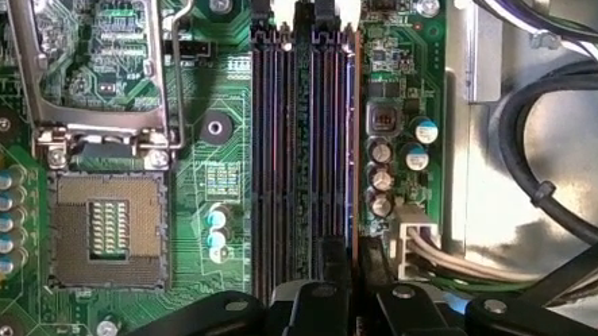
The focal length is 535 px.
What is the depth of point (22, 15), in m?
0.17
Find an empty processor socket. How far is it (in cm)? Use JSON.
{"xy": [104, 226], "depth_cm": 18.9}
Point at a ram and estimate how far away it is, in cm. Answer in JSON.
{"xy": [352, 124], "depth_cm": 17.3}
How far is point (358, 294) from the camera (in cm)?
13.5
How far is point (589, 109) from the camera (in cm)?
20.4
